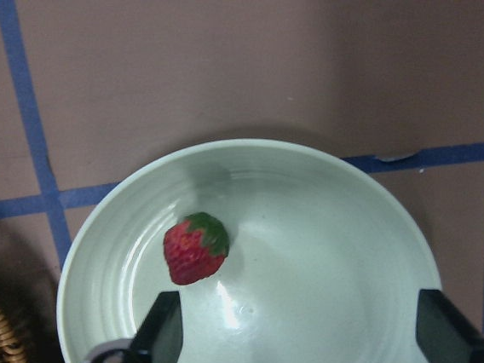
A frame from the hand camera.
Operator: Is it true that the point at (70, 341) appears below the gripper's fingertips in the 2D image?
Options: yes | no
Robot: yes
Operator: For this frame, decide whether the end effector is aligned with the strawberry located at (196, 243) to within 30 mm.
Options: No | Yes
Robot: No
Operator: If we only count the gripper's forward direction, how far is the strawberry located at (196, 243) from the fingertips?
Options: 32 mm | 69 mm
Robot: 32 mm
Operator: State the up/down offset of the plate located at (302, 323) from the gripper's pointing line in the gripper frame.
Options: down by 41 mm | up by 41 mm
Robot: down by 41 mm
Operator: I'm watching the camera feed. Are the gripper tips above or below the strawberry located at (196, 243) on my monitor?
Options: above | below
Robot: below
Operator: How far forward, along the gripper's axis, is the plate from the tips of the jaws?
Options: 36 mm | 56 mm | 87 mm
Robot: 56 mm
